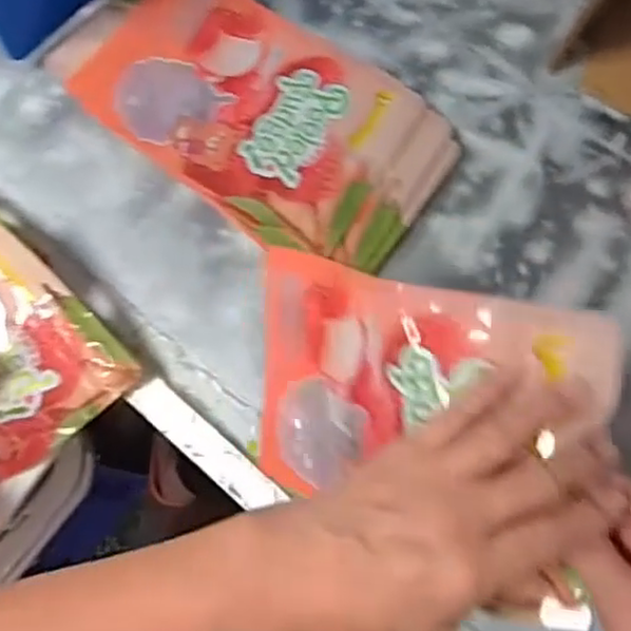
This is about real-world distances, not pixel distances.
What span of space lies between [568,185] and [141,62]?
13.70 inches

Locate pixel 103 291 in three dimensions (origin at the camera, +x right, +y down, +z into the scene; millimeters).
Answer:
(-155, -19, 503)

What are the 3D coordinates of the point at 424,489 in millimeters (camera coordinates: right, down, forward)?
(46, 73, 313)

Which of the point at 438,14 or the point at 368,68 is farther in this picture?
the point at 438,14

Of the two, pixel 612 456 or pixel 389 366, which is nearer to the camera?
pixel 612 456

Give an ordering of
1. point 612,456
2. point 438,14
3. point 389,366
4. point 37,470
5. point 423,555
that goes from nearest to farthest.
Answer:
1. point 423,555
2. point 612,456
3. point 389,366
4. point 37,470
5. point 438,14

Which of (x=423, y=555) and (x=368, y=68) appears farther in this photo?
(x=368, y=68)

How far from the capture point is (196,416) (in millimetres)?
486

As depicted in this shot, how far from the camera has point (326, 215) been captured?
0.50 m

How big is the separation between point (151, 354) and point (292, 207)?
0.474 ft

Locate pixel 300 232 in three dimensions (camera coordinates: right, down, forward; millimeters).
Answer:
(-11, -61, 495)

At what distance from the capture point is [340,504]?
323 mm

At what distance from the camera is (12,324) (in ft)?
1.52

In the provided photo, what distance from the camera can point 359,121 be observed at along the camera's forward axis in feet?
1.69

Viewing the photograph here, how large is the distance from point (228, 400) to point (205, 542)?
0.592 feet

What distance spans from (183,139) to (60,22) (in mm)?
162

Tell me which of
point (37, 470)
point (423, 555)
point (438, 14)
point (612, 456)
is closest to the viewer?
point (423, 555)

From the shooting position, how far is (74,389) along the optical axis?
1.544 feet

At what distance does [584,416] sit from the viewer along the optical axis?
32.9cm

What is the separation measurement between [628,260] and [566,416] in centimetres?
25.9

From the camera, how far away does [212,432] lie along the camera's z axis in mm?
485

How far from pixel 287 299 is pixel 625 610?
231 mm

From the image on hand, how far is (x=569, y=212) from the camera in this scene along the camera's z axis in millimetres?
545
